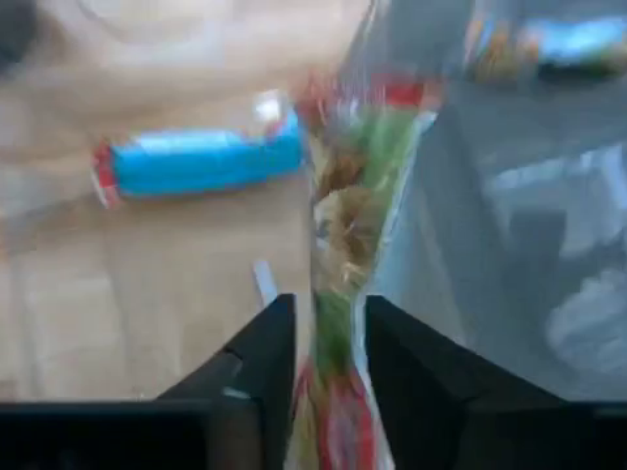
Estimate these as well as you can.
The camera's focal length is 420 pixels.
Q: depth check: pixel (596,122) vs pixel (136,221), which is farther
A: Pixel (596,122)
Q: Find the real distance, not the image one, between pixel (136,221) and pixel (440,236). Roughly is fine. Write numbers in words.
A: Nineteen centimetres
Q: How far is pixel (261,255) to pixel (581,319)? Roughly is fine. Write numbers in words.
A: Twenty centimetres
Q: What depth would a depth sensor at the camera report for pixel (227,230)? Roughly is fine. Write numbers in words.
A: Twenty-five centimetres
